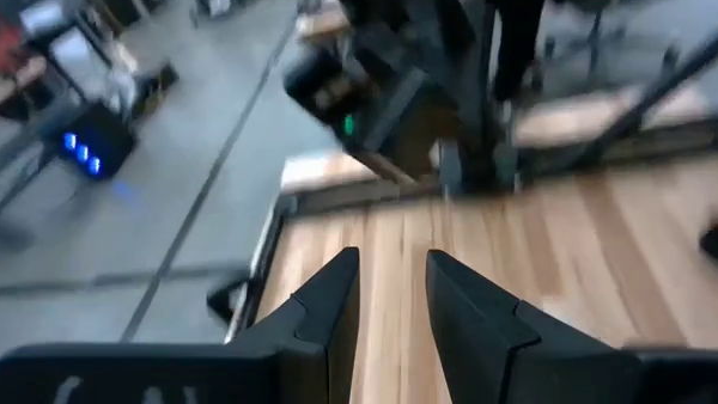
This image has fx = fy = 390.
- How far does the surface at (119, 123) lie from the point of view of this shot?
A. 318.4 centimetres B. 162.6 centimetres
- A
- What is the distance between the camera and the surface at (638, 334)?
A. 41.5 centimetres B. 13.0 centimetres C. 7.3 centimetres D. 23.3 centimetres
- A
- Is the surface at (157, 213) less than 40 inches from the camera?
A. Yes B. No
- B
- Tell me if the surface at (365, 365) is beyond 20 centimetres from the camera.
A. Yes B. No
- A
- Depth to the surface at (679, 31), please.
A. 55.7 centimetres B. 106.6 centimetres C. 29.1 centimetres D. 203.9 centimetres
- D
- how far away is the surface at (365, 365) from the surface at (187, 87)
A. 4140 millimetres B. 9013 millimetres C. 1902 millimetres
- A
